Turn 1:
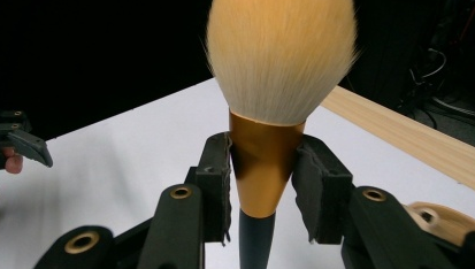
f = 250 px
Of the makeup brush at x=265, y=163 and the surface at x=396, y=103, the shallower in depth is the makeup brush at x=265, y=163.
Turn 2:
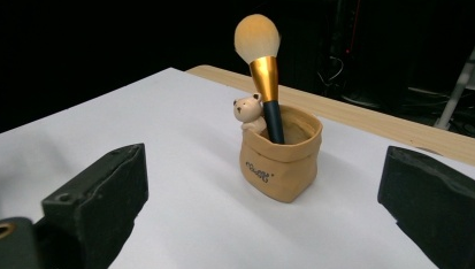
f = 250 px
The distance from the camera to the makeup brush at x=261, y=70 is 0.258 m.
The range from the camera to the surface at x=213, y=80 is 0.582 m.
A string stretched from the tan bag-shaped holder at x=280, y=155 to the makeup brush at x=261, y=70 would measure 0.093 m.
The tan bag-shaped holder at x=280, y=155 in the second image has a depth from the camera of 0.222 m.
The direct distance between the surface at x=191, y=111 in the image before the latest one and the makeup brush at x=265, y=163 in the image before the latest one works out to 0.351 m.
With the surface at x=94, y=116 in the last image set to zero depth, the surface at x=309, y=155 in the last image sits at -0.232 m.
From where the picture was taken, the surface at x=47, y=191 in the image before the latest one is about 0.324 m away.
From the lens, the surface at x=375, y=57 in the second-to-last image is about 1.178 m away.
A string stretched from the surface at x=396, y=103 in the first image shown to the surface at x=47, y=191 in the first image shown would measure 1.384 m.
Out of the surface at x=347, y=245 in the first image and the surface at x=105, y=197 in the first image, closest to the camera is the surface at x=347, y=245 in the first image.
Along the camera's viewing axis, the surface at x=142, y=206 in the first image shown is 0.288 m out.
